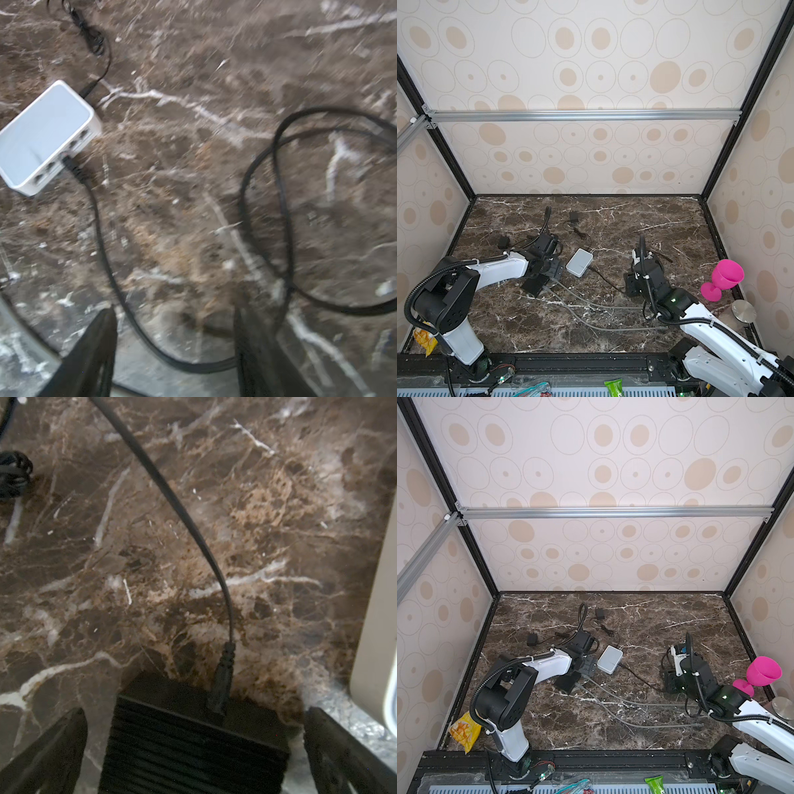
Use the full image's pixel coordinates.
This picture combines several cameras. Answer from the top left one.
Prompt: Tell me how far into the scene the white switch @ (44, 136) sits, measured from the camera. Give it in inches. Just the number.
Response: 10.1

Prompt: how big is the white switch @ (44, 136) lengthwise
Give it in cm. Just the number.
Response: 10.7

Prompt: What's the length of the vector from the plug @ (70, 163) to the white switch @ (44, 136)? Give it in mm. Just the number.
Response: 39

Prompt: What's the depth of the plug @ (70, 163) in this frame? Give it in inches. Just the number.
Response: 9.8

